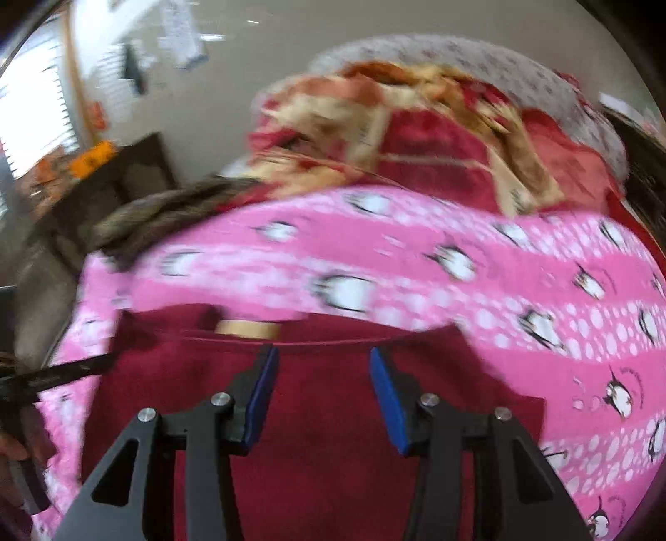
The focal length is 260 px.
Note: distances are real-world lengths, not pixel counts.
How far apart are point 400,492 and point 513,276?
222mm

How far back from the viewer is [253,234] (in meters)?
0.278

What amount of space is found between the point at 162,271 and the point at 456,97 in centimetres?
66.9

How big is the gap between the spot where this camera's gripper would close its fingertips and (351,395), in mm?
36

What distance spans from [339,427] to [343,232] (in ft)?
0.648

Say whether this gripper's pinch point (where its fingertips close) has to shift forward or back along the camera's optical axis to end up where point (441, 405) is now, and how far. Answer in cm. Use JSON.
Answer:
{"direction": "back", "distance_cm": 6.0}

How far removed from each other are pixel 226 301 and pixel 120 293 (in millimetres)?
197

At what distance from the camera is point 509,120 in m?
0.375

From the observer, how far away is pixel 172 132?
45.97 inches

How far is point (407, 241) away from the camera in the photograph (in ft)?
0.842

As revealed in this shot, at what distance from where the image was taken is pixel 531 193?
1.287ft

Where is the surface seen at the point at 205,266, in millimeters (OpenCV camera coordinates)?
(-123, -19, 250)

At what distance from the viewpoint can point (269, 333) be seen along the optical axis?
183 millimetres

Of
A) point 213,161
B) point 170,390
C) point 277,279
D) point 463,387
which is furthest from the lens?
point 213,161

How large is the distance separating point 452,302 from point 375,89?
51.0cm

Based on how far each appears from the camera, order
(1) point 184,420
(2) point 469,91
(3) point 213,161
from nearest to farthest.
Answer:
(1) point 184,420, (2) point 469,91, (3) point 213,161

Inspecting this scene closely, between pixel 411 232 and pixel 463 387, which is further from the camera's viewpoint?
pixel 411 232

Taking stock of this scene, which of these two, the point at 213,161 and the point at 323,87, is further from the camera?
the point at 213,161

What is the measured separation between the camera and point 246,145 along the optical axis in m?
1.155

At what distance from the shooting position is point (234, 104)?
3.234 ft

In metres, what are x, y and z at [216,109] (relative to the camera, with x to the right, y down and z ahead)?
(-0.550, -0.919, 1.020)

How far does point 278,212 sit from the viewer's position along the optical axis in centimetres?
30.6

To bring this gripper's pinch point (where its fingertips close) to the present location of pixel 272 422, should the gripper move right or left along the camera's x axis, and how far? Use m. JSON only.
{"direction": "left", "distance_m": 0.030}

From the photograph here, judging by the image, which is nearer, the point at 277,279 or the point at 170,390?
the point at 170,390

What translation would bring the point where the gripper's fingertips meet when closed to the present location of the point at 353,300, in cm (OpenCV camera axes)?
(2.5, -2.3, 8.1)

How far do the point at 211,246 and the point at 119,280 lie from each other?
165mm

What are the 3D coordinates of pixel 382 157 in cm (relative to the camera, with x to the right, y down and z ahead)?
(12.9, -26.8, 48.2)
